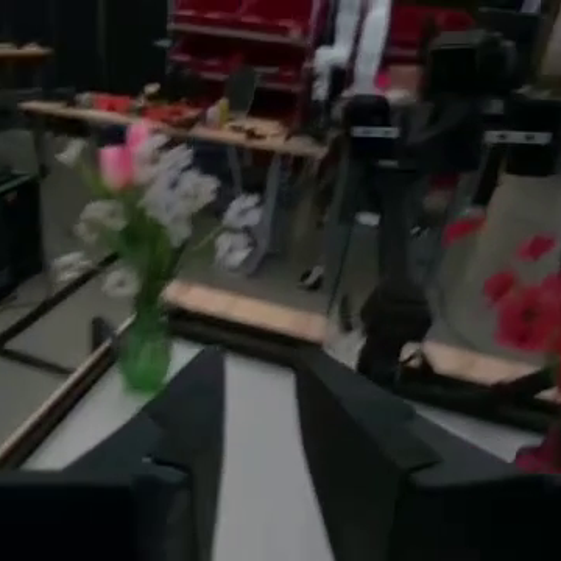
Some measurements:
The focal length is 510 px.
How much jaw opening does the vase seen at (145, 349) require?
Answer:
Around 6 centimetres across.
Give me the range from the camera to the vase seen at (145, 349).
Answer:
The depth is 65 centimetres.
camera to the pink tulip seen at (114, 155) distance pls
Answer:
Close to 50 centimetres.
